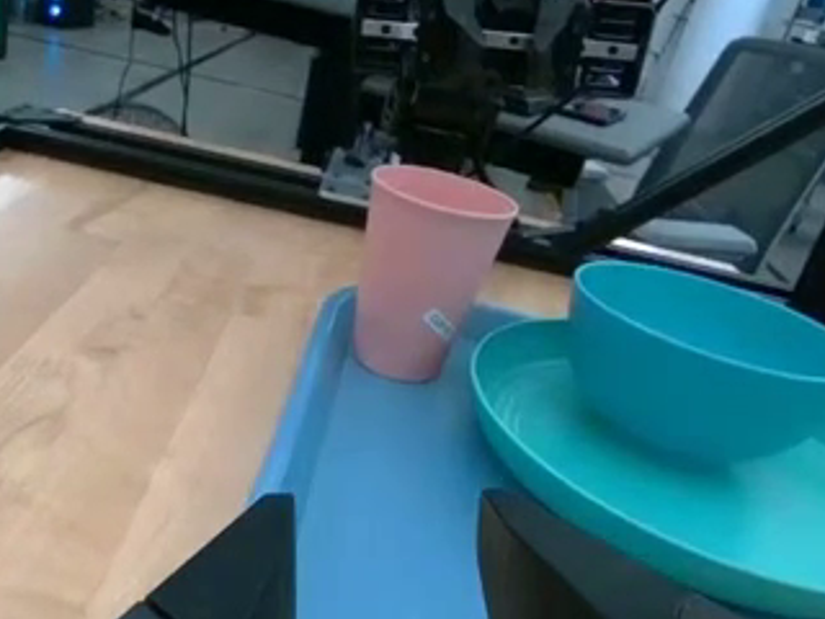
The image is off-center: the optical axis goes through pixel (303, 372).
(1) Output the position of the cup relative to the camera: x, y, z in centimetres, axes x right, y up, z forward.
Solution: (6.8, 7.7, 42.8)
